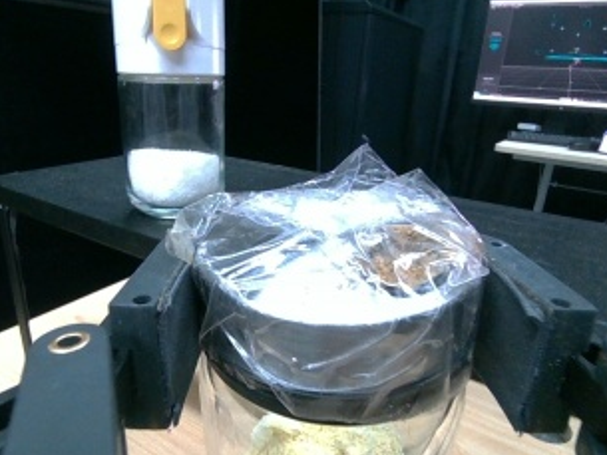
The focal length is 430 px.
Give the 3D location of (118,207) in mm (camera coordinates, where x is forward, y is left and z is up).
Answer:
(273, 118, 13)

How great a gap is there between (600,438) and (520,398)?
12mm

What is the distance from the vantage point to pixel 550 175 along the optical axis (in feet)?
5.166

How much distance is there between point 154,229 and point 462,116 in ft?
6.412

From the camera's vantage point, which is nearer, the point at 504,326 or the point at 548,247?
the point at 504,326

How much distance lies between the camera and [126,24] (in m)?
0.217

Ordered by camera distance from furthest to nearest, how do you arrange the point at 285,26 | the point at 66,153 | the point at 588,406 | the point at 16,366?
the point at 285,26 > the point at 66,153 > the point at 16,366 > the point at 588,406

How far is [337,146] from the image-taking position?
158.5 centimetres

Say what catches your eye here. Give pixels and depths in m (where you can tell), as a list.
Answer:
- jar [339,289]
- container [172,100]: 0.228 m

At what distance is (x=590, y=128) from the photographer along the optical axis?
1597mm

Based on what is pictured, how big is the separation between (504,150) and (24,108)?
1337 mm

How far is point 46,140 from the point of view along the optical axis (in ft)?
3.720

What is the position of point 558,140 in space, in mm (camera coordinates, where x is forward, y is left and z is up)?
(1408, -821, 282)

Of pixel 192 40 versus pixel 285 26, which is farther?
pixel 285 26

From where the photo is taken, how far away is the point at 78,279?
1305 mm

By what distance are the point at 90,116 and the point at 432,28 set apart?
150.8cm

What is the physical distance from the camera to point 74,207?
26.9 centimetres

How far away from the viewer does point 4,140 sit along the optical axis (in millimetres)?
1053
